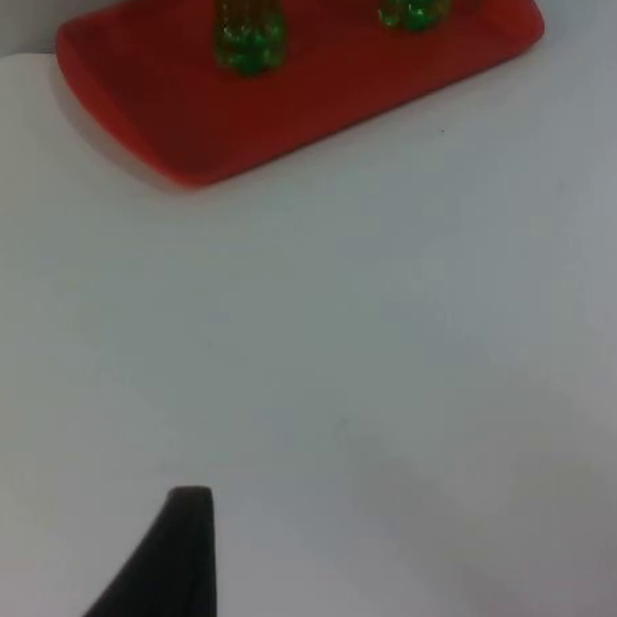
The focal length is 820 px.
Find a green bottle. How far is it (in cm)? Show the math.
Pixel: (415, 6)
Edges: (381, 5), (450, 5)
Size in the image = 450 - 381 = 69 px
Actual size ≈ 5.8 cm
Distance = focal length · actual size / size in the image = 820 · 5.8 / 69 = 68.9 cm
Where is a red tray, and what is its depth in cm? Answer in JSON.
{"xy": [204, 124], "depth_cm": 65.0}
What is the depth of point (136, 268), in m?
0.559
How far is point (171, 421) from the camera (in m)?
0.478
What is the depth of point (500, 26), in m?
0.708
